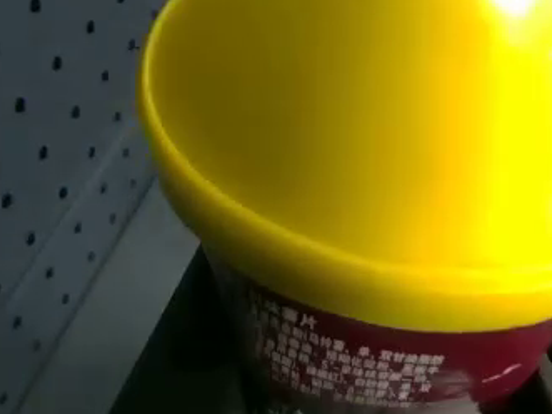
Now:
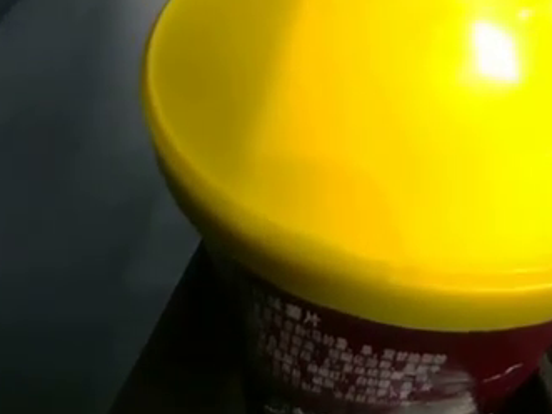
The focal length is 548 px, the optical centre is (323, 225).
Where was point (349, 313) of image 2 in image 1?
on the gripper
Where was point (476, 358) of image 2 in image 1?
on the gripper
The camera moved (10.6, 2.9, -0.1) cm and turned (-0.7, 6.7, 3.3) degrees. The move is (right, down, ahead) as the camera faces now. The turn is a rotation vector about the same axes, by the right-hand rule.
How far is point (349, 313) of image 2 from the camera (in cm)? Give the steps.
Same point in image 1: it moves with the camera, so can't triangulate
Depth ≈ 5.3 cm
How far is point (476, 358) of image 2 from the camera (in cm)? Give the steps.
Same point in image 1: it moves with the camera, so can't triangulate
Depth ≈ 6.2 cm
